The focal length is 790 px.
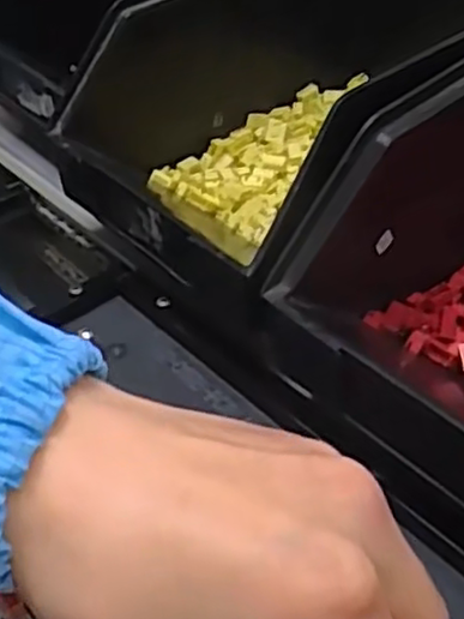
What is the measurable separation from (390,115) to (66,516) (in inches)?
6.82

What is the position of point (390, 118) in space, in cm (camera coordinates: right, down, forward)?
(5.4, -6.6, 27.0)

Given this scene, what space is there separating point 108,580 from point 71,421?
0.04 meters

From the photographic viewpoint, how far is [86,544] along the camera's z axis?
0.17 meters

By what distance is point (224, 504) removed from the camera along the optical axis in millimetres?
176

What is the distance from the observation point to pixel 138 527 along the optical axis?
17.2 centimetres

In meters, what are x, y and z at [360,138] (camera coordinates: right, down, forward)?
(0.043, -0.058, 0.266)

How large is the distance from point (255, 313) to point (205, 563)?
0.437ft

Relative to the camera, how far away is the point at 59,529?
0.17m

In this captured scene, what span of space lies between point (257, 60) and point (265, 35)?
0.59 inches

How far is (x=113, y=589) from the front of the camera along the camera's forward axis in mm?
170

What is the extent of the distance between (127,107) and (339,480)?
0.918 feet

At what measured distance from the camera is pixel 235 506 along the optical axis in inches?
6.91

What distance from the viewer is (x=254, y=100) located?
1.469 feet

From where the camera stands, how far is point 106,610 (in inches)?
6.69

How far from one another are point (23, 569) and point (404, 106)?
19.3cm

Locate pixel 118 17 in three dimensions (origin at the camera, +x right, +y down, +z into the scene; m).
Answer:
(-0.054, -0.139, 0.363)

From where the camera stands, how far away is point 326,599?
0.16 metres
